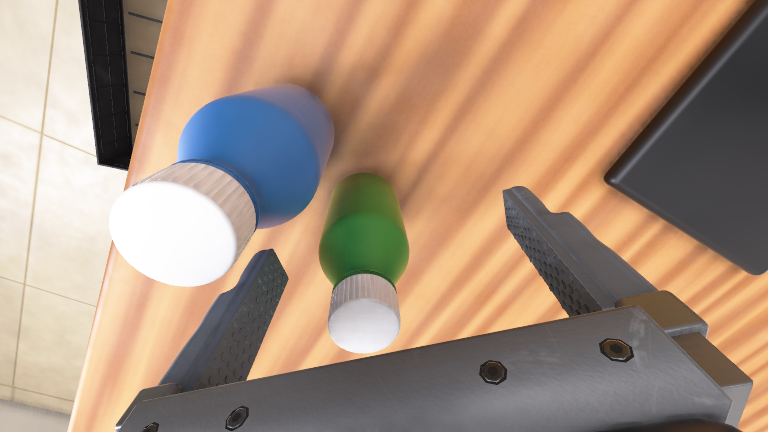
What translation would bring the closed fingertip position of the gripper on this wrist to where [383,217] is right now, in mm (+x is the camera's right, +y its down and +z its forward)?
(-2, -10, 4)

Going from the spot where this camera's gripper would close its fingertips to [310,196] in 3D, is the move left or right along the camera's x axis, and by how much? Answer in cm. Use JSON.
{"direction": "left", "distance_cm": 3.3}

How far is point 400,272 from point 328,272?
35mm

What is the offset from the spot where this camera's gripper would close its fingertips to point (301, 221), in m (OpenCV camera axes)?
(-0.062, -0.006, 0.078)

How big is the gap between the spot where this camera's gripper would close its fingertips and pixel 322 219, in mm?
92

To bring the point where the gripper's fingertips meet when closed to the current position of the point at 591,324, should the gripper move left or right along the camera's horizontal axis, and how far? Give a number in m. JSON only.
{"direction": "right", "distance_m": 0.037}

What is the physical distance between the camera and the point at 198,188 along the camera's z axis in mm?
76

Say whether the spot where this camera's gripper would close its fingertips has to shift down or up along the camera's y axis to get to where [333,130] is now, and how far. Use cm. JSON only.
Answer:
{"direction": "up", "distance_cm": 6.3}

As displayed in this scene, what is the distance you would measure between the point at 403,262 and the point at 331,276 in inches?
1.40

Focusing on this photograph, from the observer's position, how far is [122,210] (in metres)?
0.074

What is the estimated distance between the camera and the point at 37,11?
801 millimetres

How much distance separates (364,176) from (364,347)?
11.3cm

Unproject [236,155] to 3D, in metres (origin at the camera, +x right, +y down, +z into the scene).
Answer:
(-0.047, -0.019, 0.102)

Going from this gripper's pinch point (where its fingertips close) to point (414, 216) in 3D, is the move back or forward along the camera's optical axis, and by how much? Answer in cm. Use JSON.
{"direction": "forward", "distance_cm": 8.2}

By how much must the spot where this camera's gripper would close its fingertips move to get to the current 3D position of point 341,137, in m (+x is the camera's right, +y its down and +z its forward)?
(-0.029, -0.061, 0.054)

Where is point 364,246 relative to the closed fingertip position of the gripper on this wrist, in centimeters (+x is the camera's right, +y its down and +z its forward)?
(-1.1, 0.4, -1.0)

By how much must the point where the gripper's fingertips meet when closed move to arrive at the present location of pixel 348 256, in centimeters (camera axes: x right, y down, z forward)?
(-1.8, 0.8, -1.1)

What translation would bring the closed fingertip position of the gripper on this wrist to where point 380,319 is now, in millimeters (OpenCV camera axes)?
(-3, 28, -35)

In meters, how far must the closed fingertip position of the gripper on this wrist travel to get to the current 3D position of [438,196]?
0.088

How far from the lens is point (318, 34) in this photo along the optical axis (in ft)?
0.598
